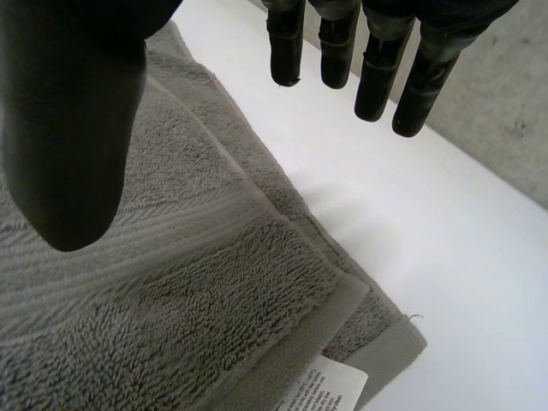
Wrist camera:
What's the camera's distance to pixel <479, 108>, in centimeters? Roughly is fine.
Close to 53 cm.
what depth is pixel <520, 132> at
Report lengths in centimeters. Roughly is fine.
About 50 cm from the camera.
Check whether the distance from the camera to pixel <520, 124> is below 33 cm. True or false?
False.
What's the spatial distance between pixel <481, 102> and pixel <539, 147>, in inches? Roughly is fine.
approx 4 in
